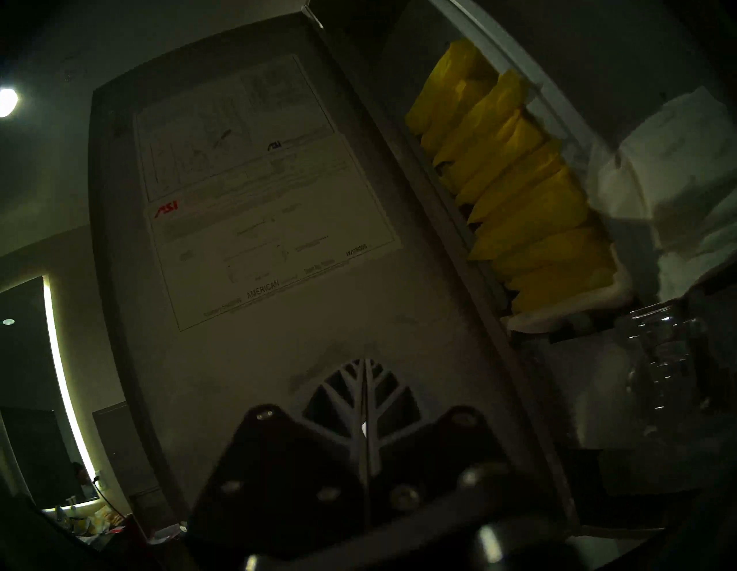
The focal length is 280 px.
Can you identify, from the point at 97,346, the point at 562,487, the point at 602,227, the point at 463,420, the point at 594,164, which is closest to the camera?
the point at 463,420

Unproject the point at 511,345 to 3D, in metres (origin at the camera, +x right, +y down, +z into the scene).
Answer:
(0.116, 0.049, 0.212)

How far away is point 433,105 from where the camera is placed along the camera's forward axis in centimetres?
22.5

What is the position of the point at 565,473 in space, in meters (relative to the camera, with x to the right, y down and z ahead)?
(0.167, 0.156, 0.192)

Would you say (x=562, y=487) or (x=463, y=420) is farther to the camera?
(x=562, y=487)

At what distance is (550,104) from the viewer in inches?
6.22

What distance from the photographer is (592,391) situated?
17.8 cm

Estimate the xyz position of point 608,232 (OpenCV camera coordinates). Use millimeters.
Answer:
(152, -31, 152)

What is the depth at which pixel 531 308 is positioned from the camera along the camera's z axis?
20.5cm

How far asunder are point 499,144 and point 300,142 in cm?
18.3

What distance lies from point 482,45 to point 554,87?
0.066 meters

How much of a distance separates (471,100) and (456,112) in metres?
0.015

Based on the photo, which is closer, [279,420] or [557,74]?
[279,420]

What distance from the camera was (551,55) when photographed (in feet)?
0.491

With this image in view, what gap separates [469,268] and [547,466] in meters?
0.183

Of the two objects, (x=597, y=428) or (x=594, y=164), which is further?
(x=597, y=428)

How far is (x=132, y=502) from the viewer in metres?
1.241

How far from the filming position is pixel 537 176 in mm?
180

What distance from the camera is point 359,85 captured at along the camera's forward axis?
0.265 m

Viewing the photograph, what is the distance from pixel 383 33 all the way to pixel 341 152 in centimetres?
23.4

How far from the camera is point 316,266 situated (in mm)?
242

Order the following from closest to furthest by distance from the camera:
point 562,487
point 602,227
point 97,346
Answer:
1. point 602,227
2. point 562,487
3. point 97,346

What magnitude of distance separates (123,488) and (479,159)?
7.390ft
